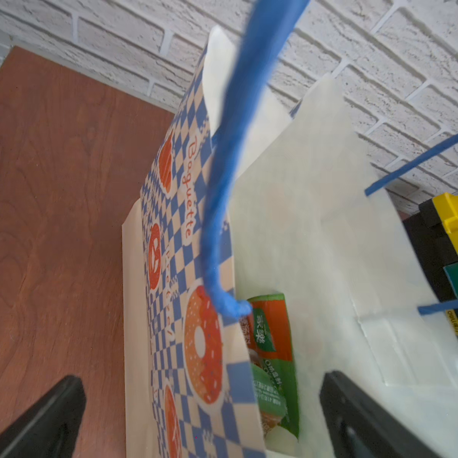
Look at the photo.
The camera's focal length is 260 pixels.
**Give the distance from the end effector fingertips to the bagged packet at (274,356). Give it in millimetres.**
199 mm

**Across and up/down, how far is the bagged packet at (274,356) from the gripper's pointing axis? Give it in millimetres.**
right by 73 mm; down by 138 mm

